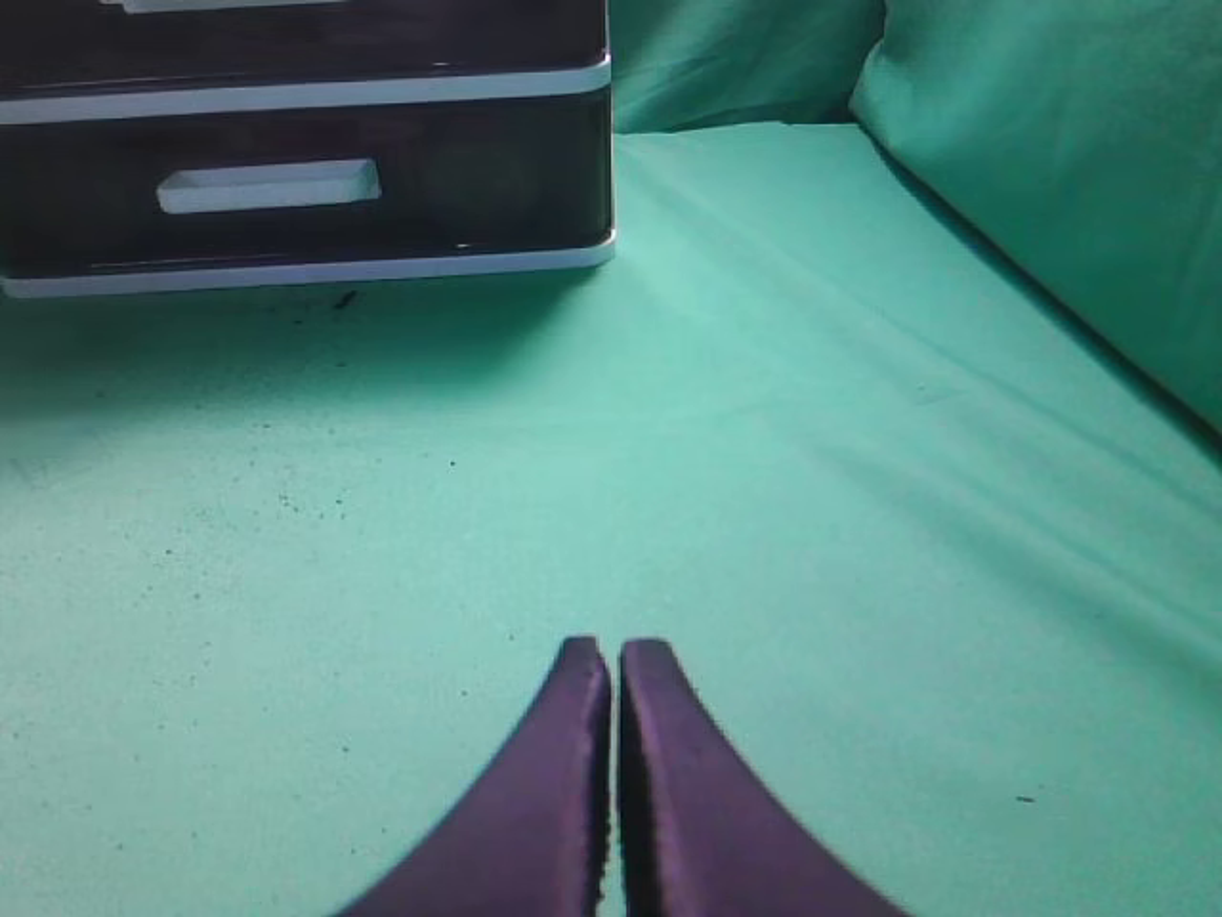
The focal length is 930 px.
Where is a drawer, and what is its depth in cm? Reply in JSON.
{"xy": [455, 180], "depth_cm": 46.3}
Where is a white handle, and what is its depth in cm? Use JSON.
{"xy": [346, 180], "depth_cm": 43.2}
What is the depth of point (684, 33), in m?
0.618
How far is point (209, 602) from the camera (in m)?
0.317
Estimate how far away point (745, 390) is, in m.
0.395
